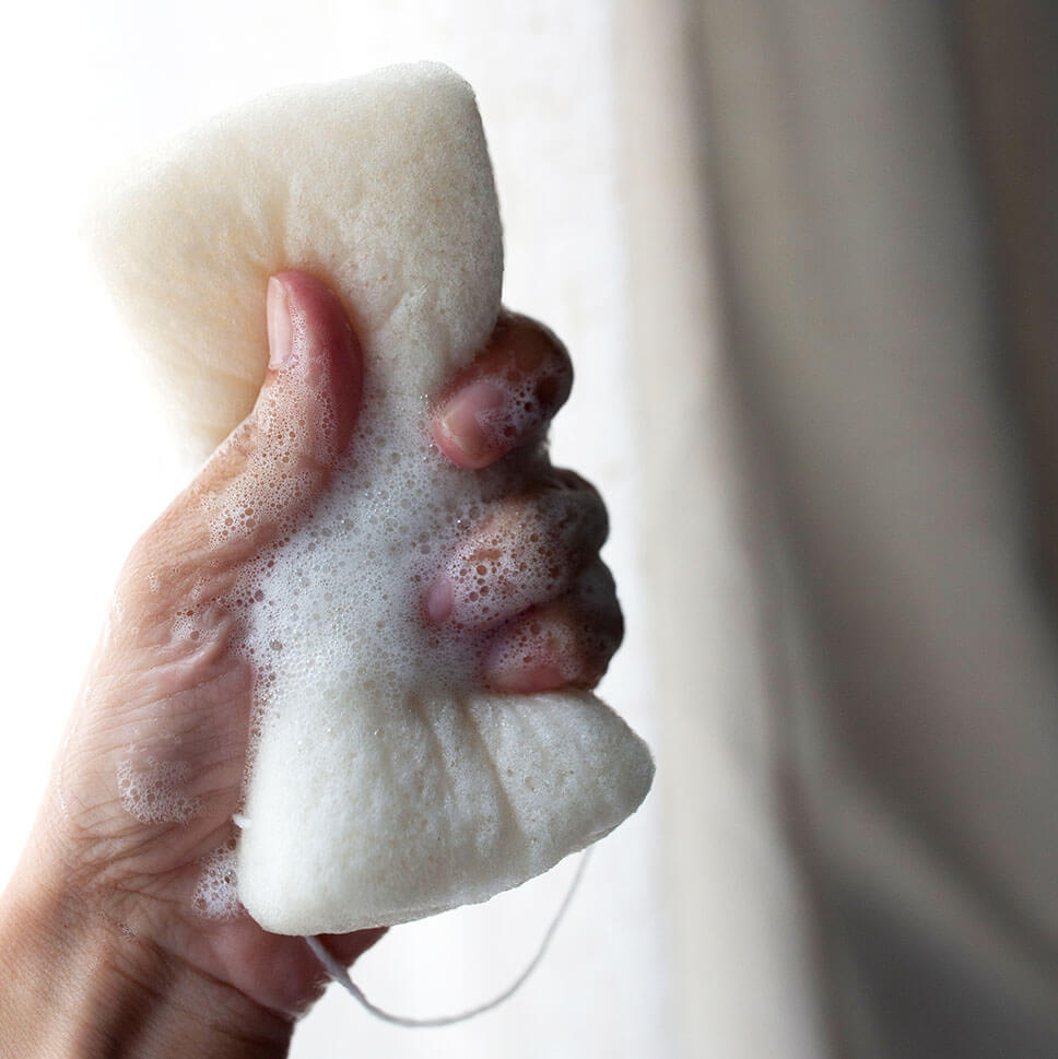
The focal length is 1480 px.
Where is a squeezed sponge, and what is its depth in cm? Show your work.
Location: (389, 517)
Edges: (291, 91), (435, 910)
Apparent span = √((435 - 291)² + (910 - 91)²) = 832 px
Real span ≈ 14.6 cm
Distance from the camera = focal length · real span / apparent span = 1480 · 14.6 / 832 = 26.0 cm
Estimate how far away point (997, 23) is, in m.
0.30
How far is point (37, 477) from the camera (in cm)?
32.4
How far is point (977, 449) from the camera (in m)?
0.31
